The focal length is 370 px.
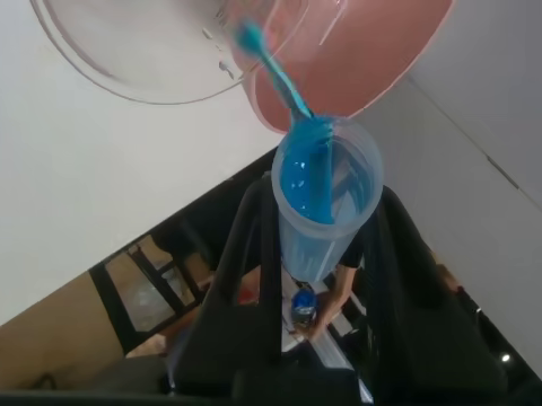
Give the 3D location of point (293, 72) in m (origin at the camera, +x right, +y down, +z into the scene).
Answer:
(0.017, -0.097, 0.272)

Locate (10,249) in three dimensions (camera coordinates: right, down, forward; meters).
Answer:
(-0.209, 0.038, 0.302)

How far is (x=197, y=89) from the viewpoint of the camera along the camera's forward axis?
0.894 ft

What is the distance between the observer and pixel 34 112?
0.22 metres

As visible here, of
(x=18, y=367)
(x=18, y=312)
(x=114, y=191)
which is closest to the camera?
(x=114, y=191)

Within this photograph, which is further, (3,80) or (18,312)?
(18,312)

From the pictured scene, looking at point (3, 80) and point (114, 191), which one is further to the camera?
point (114, 191)

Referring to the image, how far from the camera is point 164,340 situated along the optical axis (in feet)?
2.98

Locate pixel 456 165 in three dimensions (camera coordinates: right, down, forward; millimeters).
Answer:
(228, -46, 437)

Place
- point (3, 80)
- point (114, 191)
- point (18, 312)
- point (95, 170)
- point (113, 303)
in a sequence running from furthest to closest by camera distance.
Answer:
point (113, 303), point (18, 312), point (114, 191), point (95, 170), point (3, 80)

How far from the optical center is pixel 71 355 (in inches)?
95.68

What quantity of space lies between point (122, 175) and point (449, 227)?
0.46 m

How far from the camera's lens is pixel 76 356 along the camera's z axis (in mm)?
2468

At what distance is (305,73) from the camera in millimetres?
274

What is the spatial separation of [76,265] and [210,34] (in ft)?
0.88

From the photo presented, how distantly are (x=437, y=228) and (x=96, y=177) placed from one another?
50.3 cm

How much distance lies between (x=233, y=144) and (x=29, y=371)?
2699mm

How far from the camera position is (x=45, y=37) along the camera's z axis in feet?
0.62

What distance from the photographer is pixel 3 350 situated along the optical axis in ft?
6.96

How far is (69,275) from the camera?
383 mm

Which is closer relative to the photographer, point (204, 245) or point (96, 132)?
point (96, 132)

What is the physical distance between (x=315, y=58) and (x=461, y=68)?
0.16m

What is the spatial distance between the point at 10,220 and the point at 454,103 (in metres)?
0.41
